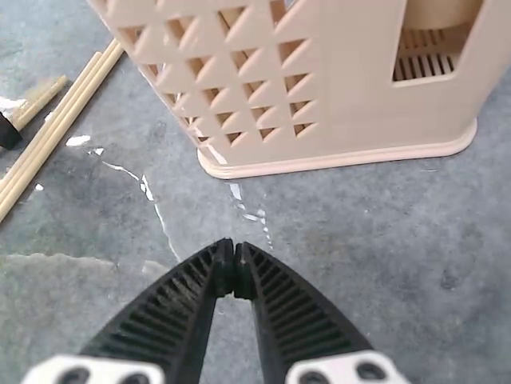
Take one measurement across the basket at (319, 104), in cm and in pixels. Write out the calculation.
Real size ≈ 13.0 cm
Edge pixels: (154, 89), (492, 89)
Size in the image = 492 - 154 = 338 px
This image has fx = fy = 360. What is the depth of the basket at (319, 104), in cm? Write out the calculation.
Depth = focal length * real size / size in the image = 360 * 13.0 / 338 = 13.8 cm
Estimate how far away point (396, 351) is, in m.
0.150
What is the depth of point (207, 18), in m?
0.106
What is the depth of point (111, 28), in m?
0.109
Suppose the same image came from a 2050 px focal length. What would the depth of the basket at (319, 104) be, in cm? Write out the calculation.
Depth = focal length * real size / size in the image = 2050 * 13.0 / 338 = 78.8 cm
